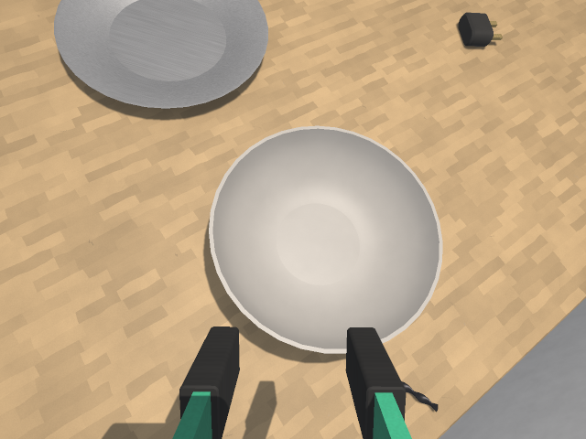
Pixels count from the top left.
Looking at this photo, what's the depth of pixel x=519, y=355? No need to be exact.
13 in.

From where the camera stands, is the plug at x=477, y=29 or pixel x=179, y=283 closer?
Pixel x=179, y=283.

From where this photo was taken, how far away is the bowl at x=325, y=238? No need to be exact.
13 in.

